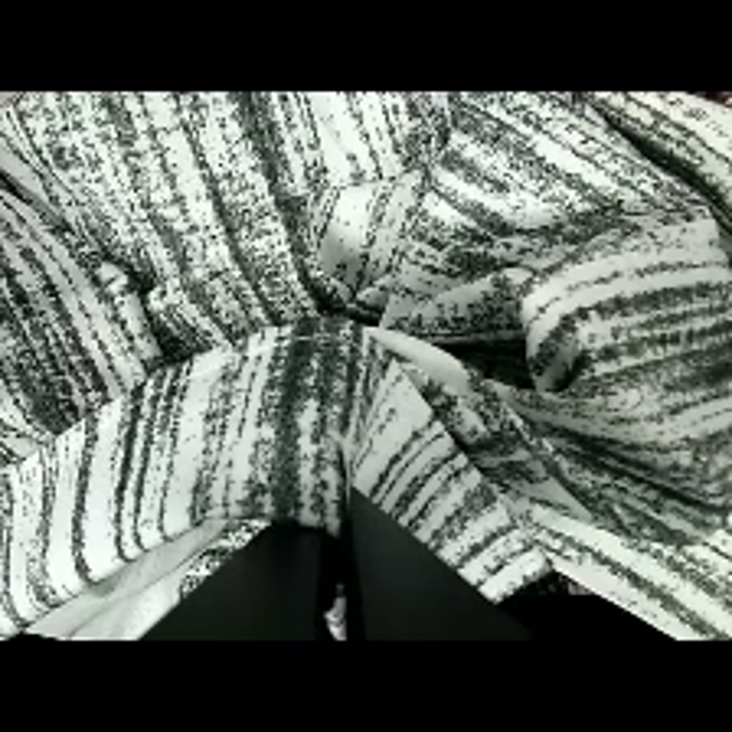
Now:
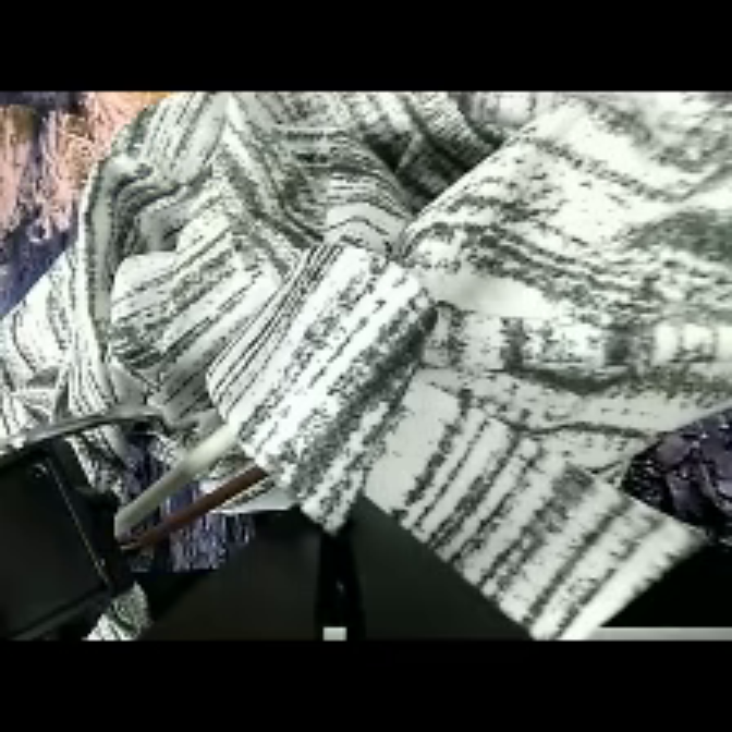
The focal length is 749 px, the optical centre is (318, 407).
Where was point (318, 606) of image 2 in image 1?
on the gripper
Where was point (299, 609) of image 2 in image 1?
on the gripper
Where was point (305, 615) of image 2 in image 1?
on the gripper
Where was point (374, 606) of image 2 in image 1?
on the gripper
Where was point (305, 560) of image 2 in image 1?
on the gripper
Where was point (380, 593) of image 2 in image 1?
on the gripper
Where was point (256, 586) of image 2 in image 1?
on the gripper
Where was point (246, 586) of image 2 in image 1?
on the gripper
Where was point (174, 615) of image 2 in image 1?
on the gripper
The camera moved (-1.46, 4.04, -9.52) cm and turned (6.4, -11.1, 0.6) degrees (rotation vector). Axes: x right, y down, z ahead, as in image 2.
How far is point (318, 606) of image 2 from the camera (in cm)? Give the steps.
Same point in image 1: it moves with the camera, so can't triangulate
Depth ≈ 12.5 cm
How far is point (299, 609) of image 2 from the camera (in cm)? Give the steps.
Same point in image 1: it moves with the camera, so can't triangulate
Depth ≈ 11.5 cm
